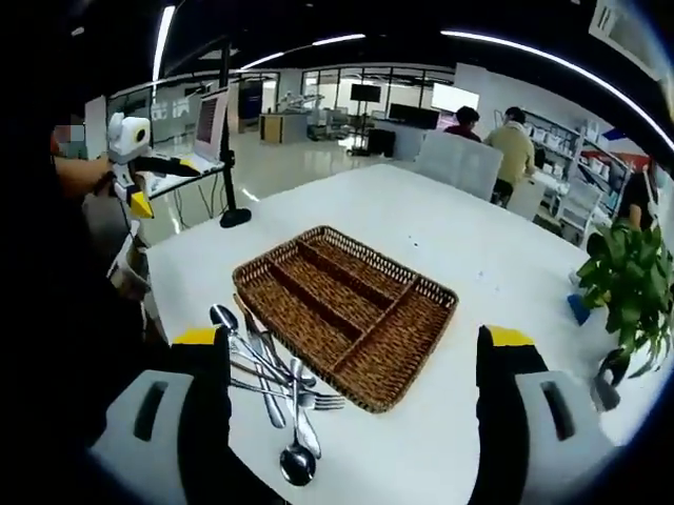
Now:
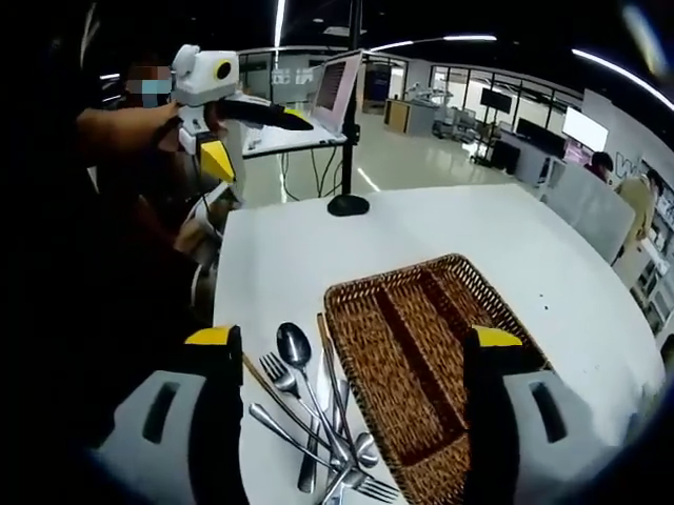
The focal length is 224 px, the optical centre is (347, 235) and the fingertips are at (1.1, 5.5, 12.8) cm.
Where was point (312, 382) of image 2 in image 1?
[245, 338]
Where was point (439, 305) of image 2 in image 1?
[318, 263]
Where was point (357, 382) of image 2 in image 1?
[276, 329]
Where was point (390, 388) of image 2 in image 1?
[299, 325]
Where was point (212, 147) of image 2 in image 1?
[138, 196]
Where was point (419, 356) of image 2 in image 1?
[313, 299]
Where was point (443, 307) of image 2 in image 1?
[321, 263]
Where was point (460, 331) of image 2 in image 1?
[338, 275]
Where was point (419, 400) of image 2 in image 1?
[323, 326]
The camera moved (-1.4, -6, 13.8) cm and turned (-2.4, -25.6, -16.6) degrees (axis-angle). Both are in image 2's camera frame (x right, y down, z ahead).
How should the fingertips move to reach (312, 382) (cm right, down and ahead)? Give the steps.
In image 1: (245, 338)
Lens distortion: too large to triangulate
Depth ≈ 23.4 cm
Right of the camera ≈ -4.4 cm
Down from the camera ≈ 18.5 cm
From the fingertips = (right, down, depth) - fingertips = (-4.4, 18.5, 23.4) - (1.1, 5.5, 12.8) = (-5.5, 13.0, 10.6) cm
Would the fingertips close on that exact spot? no
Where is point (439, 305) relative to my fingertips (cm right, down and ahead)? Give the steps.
In image 1: (318, 263)
Lens distortion: too large to triangulate
Depth ≈ 31.5 cm
Right of the camera ≈ 14.3 cm
Down from the camera ≈ 11.0 cm
From the fingertips = (right, down, depth) - fingertips = (14.3, 11.0, 31.5) - (1.1, 5.5, 12.8) = (13.2, 5.5, 18.7) cm
Would the fingertips close on that exact spot? no
